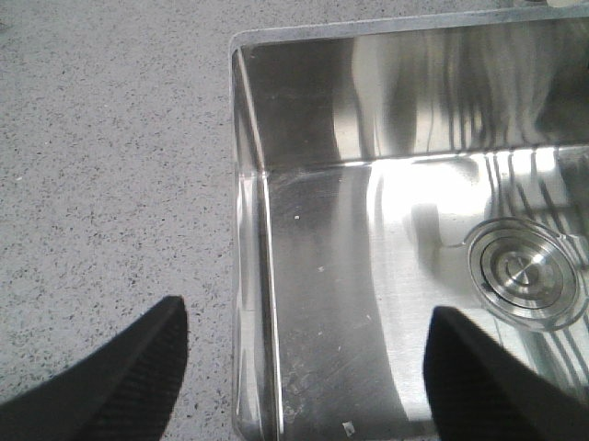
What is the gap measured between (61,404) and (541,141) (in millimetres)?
621

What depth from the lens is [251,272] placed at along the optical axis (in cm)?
47.1

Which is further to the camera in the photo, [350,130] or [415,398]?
[350,130]

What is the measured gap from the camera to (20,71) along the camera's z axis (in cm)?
38.9

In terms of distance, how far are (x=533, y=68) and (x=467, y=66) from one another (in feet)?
0.239

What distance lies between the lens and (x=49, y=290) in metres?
0.283

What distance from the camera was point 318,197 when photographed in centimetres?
54.2

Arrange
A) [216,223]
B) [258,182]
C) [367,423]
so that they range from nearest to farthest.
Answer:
[216,223] < [367,423] < [258,182]

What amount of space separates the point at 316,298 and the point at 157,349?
39.4 cm

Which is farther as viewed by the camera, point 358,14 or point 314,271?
point 314,271

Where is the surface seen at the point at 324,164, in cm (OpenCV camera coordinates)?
(5.0, -4.5, 56.2)

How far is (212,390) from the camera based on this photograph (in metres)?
0.252

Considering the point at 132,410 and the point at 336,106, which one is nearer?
the point at 132,410

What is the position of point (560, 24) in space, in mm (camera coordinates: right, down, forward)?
(262, -168, 434)

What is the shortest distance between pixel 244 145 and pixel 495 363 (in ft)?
1.376

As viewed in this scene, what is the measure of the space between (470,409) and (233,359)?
19.0 centimetres

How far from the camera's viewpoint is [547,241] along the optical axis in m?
0.517

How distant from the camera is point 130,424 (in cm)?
8.2

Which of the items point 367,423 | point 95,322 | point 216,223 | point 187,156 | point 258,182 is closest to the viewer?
point 95,322

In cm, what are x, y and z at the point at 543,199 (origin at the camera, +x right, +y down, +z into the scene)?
(30.8, -0.1, 54.3)

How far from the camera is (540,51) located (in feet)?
1.502

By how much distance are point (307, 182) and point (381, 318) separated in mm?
181

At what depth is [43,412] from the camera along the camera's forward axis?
6.9 cm
